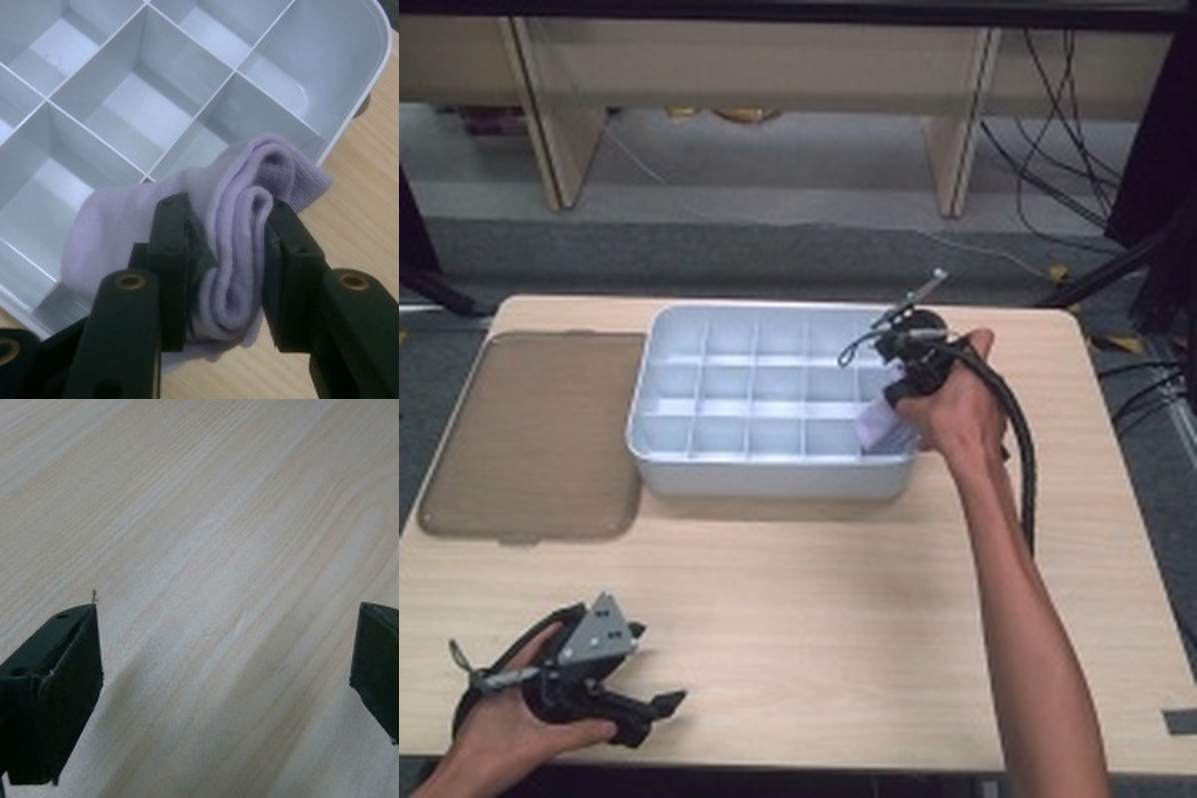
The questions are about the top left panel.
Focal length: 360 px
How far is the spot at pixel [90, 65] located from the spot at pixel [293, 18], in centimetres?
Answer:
That's roughly 13.2 centimetres.
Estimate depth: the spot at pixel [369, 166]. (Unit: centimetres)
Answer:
About 26.7 centimetres.
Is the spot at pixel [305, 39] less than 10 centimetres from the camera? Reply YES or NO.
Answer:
NO
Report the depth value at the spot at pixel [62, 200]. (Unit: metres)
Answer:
0.214 metres, roughly.
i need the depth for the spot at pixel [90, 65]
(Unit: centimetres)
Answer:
About 18.8 centimetres.
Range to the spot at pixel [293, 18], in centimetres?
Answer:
23.1 centimetres from the camera.
